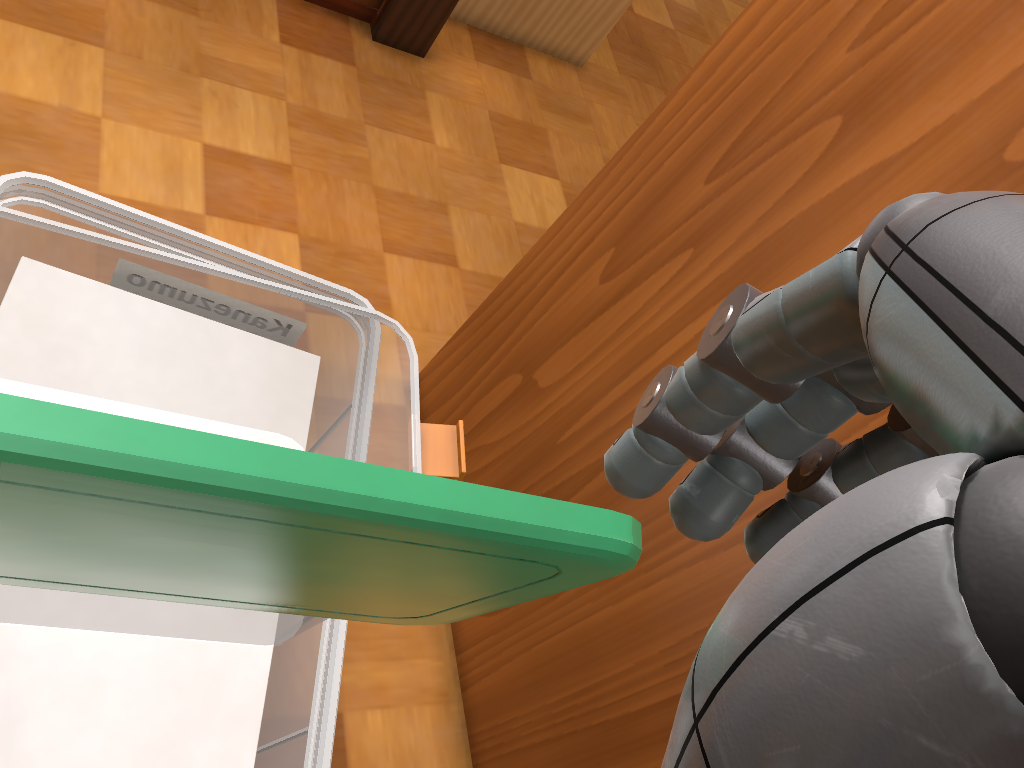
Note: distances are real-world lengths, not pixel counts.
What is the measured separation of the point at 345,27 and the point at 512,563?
1516 mm

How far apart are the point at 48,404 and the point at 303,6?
155.4 cm

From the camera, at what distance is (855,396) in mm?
196

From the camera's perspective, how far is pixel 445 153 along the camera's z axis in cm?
170.1

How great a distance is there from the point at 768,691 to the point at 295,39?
5.668 ft

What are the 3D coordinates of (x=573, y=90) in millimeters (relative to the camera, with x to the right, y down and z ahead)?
(138, -657, 2054)

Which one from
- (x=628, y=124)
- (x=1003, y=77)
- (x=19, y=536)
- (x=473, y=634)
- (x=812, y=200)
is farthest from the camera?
(x=628, y=124)

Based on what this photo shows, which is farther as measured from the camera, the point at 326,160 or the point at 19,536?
the point at 326,160

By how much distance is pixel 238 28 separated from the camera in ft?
5.164

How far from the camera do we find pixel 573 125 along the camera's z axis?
198.2 cm

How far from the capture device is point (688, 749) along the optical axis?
10.0cm

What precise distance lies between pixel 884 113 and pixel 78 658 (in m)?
0.768

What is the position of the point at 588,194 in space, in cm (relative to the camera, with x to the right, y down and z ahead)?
(8.8, -21.8, 105.5)

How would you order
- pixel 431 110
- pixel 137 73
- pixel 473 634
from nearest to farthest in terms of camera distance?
pixel 473 634
pixel 137 73
pixel 431 110

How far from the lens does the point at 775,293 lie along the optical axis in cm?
16.7

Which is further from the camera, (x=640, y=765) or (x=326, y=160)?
(x=326, y=160)

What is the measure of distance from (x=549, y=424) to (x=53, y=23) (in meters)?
0.977

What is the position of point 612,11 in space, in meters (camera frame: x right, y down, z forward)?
(0.219, -0.812, 2.002)

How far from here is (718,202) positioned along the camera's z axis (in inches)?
34.48

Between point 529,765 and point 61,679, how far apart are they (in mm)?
523

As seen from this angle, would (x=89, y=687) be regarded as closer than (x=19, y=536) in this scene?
No

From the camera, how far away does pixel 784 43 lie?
2.718 ft

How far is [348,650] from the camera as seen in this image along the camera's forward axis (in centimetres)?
111.8
